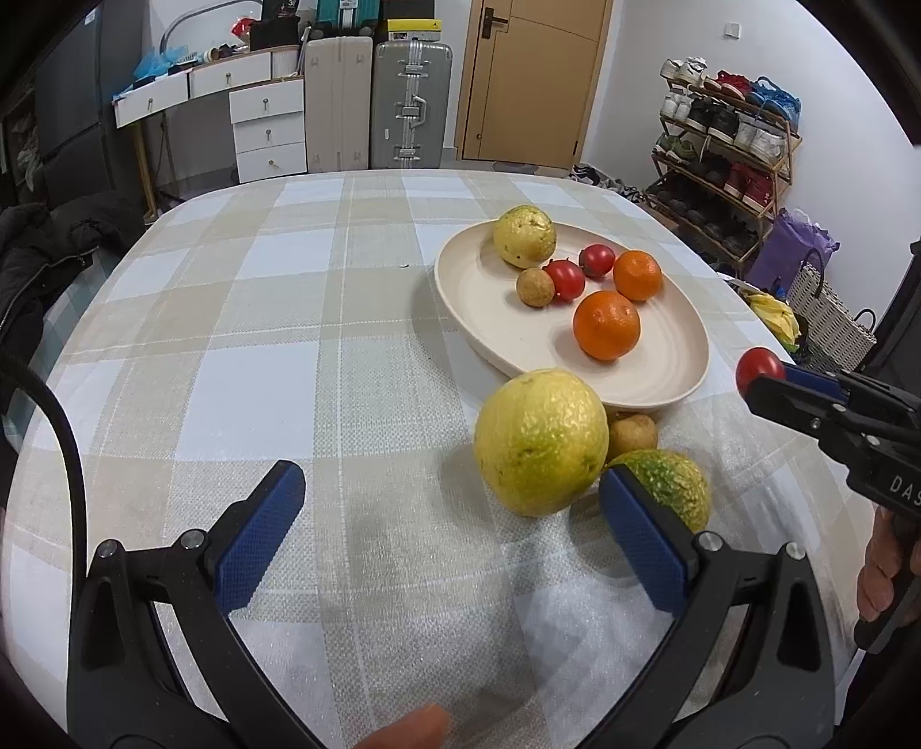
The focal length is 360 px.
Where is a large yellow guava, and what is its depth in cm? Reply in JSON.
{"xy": [541, 441], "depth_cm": 11.2}
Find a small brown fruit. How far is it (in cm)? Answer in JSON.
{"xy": [633, 434], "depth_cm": 14.6}
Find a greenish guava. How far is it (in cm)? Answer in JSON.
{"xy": [668, 484], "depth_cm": 10.9}
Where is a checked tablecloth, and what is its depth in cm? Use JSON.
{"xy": [259, 345], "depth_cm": 19.0}
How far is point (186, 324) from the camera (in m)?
0.194
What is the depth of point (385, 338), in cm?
20.5
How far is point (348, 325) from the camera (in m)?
0.210
